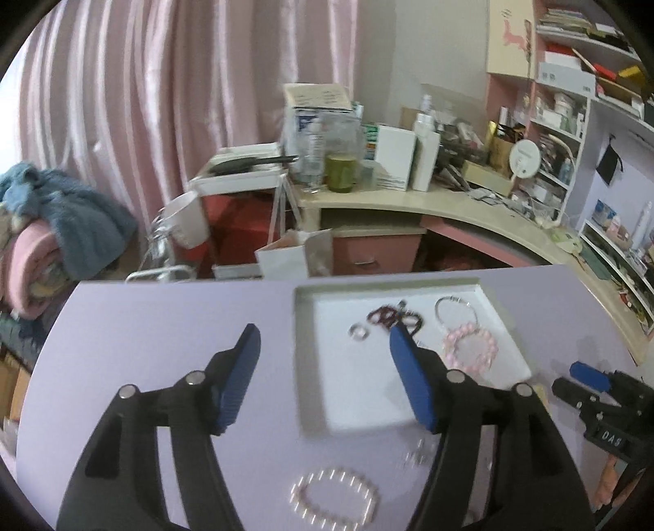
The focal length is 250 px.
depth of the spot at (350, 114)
62.2 centimeters
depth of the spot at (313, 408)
22.1 centimeters
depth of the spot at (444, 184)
82.6 centimeters
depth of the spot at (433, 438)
19.3 centimeters
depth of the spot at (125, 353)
23.9 centimeters
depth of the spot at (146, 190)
76.5 centimeters
